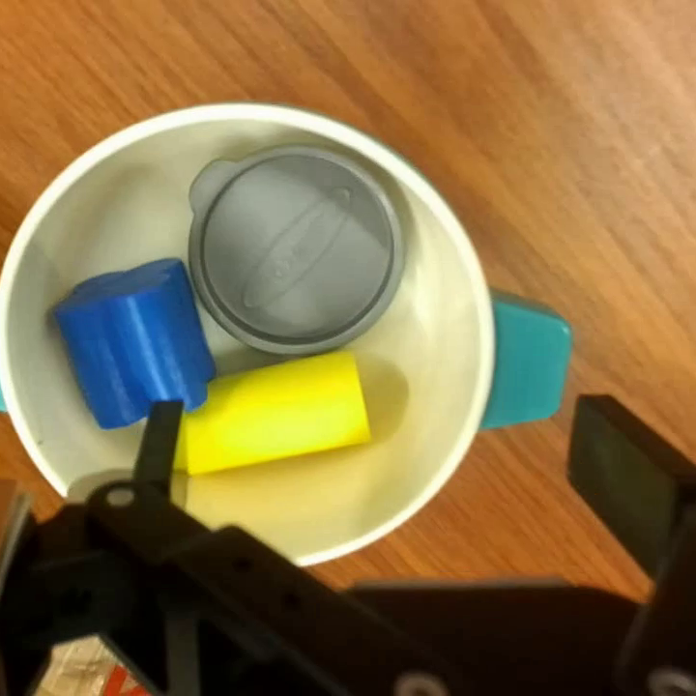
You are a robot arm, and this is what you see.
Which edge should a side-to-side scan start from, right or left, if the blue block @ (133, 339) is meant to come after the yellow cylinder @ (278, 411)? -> right
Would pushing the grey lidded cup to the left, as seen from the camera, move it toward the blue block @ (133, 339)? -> yes
